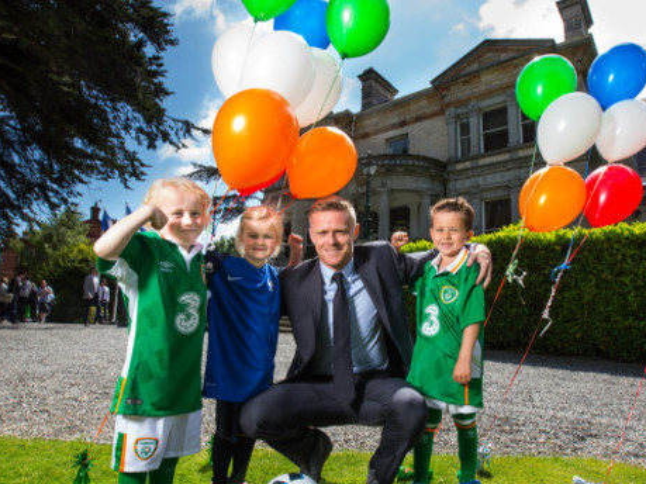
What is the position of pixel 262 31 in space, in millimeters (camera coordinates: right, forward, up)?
(-421, 3104, 1510)

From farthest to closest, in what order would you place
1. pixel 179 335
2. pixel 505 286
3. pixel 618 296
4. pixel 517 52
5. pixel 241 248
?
pixel 517 52 > pixel 505 286 > pixel 618 296 > pixel 241 248 > pixel 179 335

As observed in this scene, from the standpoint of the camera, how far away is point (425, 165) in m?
17.7

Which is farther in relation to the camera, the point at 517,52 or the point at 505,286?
the point at 517,52

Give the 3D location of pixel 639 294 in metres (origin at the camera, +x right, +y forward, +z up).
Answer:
(5.98, 7.28, -1.00)

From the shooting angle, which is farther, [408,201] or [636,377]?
[408,201]

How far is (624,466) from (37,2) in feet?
35.1

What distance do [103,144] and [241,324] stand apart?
9703 millimetres

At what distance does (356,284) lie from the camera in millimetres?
2627

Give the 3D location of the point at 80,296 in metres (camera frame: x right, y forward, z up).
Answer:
(-12.92, 23.10, -2.98)

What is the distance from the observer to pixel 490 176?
1721 centimetres

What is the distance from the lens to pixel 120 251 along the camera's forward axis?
6.29ft

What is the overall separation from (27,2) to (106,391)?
7141 millimetres

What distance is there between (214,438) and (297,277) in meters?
1.07

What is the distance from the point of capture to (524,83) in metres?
3.58

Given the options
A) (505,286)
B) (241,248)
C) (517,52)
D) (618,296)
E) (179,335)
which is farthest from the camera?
(517,52)

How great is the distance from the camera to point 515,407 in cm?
474

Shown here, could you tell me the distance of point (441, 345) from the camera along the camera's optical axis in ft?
7.96

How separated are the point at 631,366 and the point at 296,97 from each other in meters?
8.05

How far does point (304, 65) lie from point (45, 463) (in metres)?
3.24

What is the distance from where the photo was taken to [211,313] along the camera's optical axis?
7.87 ft

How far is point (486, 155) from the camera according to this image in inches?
681

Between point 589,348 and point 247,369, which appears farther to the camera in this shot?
point 589,348
